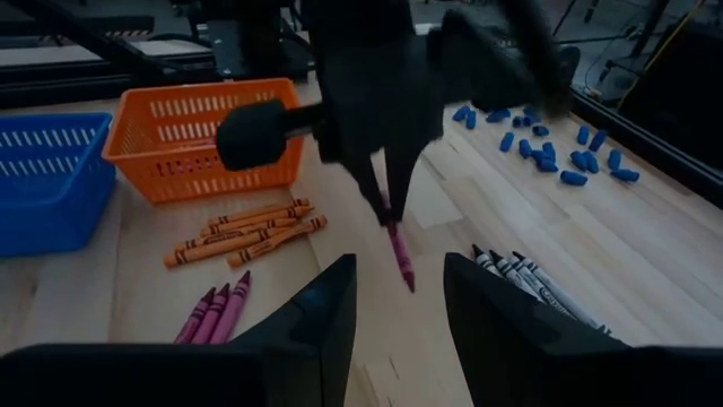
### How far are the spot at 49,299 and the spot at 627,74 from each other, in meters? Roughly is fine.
They're about 3.30 meters apart.

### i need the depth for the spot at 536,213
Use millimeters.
I'd say 333 millimeters.

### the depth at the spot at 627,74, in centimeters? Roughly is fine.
260 centimeters or so.

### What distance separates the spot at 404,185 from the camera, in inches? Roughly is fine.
That's 10 inches.

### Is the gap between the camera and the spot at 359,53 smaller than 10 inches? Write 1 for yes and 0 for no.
1

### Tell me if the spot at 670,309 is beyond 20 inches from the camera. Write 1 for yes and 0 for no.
0

